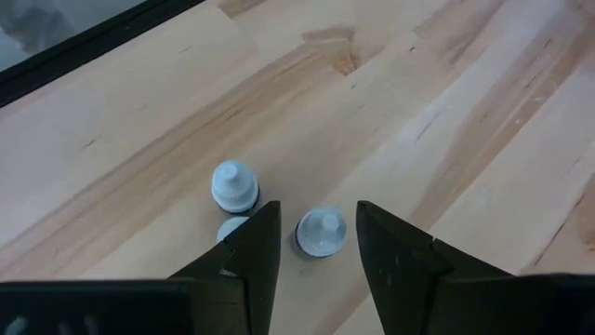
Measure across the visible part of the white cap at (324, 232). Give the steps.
True span ≈ 1.9 cm
Edges: (295, 232), (346, 232)
Span in pixels = 346 - 295 = 51 px
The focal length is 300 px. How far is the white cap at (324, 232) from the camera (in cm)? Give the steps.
Distance from the camera = focal length · true span / span in pixels = 300 · 1.9 / 51 = 11.2 cm
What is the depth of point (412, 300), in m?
0.07
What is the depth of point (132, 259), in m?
0.13
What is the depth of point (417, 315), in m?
0.07
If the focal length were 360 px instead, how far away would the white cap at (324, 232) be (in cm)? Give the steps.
Distance from the camera = focal length · true span / span in pixels = 360 · 1.9 / 51 = 13.4 cm
